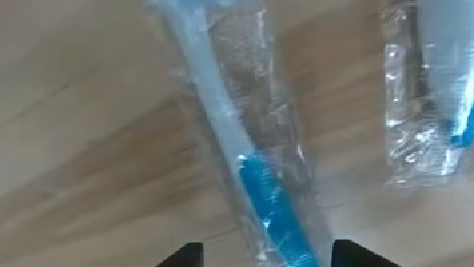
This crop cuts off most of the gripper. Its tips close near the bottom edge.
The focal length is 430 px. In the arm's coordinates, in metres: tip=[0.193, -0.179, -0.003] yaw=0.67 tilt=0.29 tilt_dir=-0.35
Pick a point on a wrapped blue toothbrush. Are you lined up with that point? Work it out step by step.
Wrapped blue toothbrush: pixel (255, 163)
Spot straight below the gripper: (272, 251)
Gap right in the image ≈ -0.005 m
Gap up in the image ≈ 0.026 m
Image right, in the arm's axes = (cos(yaw), sin(yaw)) = (cos(0.67), sin(0.67)) = (0.784, 0.621)
Image up, in the arm's axes = (-sin(yaw), cos(yaw)) = (-0.621, 0.784)
Move = gap right × image right + gap up × image up = -0.005 × (0.784, 0.621) + 0.026 × (-0.621, 0.784) = (-0.020, 0.017) m
New position = tip + move = (0.193, -0.179) + (-0.020, 0.017) = (0.173, -0.162) m
Length of the move = √((-0.020)² + 0.017²) = 0.026 m
Lined up (within 0.02 m)? 0.026 ≥ 0.02, so no
